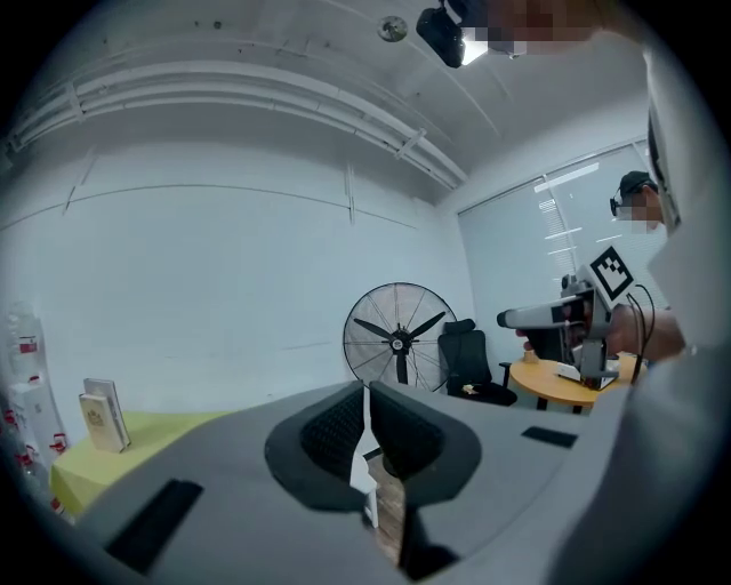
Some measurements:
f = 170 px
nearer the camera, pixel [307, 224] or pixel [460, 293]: Pixel [307, 224].
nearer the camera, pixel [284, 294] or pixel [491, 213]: Pixel [284, 294].
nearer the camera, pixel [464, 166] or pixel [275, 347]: Pixel [275, 347].
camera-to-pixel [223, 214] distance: 86.2 cm.
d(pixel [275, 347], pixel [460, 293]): 201.8 cm.
